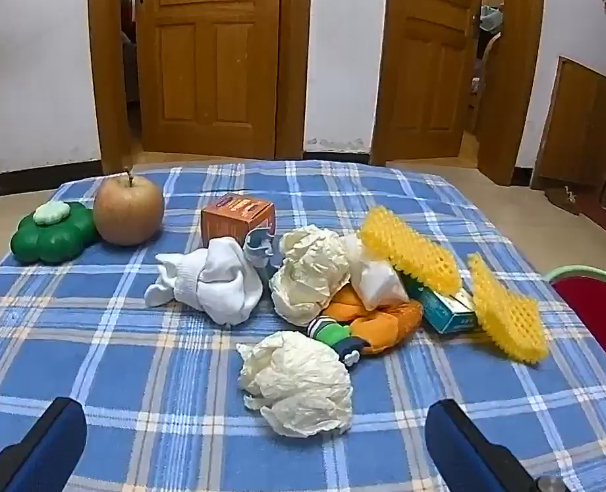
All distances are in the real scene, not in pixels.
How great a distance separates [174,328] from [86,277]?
4.24 inches

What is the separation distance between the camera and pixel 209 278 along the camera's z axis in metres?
0.265

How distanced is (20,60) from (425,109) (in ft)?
7.352

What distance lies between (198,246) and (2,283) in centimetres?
18.9

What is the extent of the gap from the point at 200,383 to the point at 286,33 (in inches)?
72.67

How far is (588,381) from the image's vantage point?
25.2cm

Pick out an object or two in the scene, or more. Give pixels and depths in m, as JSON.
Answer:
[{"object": "orange cloth toy", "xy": [379, 324], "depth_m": 0.258}, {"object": "teal box", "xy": [448, 310], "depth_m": 0.268}, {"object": "orange carton", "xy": [236, 217], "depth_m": 0.327}, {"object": "apple", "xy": [128, 210], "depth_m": 0.328}, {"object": "crumpled paper ball", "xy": [297, 383], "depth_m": 0.196}]

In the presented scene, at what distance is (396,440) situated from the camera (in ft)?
0.679

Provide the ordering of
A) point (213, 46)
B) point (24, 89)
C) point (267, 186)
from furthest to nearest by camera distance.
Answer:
point (213, 46), point (24, 89), point (267, 186)

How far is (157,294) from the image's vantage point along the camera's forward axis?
282 millimetres

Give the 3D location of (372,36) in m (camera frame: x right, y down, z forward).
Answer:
(0.349, -0.996, 1.728)

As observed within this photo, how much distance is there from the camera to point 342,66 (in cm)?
178.6

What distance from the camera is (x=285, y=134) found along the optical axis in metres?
1.970

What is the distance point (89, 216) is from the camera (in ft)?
1.171

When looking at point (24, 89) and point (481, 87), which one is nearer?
point (24, 89)

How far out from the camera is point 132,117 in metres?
2.258

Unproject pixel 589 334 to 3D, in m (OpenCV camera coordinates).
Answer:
(0.269, 0.072, 0.301)

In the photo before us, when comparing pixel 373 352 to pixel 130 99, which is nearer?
pixel 373 352
